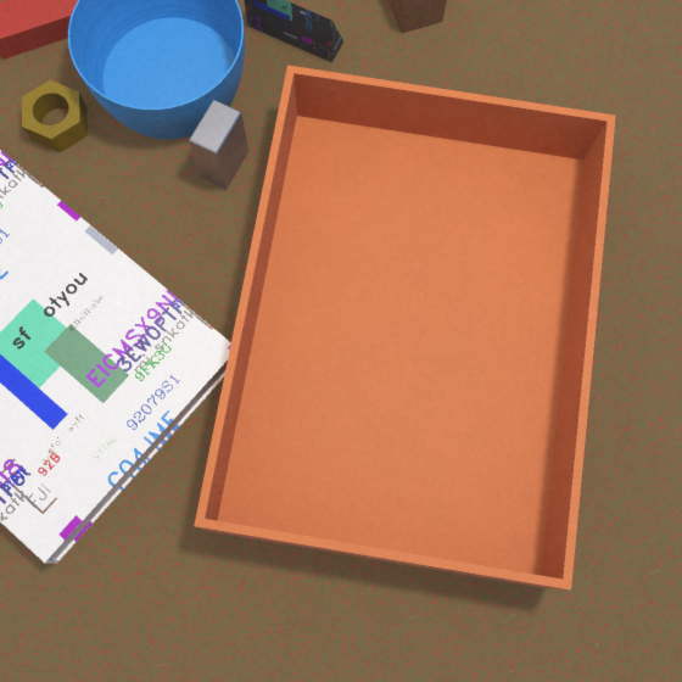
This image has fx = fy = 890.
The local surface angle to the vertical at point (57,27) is 1 degree.
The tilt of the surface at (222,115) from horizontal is 0 degrees.
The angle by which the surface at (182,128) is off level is 79 degrees.
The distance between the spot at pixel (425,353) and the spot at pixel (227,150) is 18.2 cm.
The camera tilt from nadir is 15 degrees.
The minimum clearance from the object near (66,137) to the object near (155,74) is 0.9 cm.
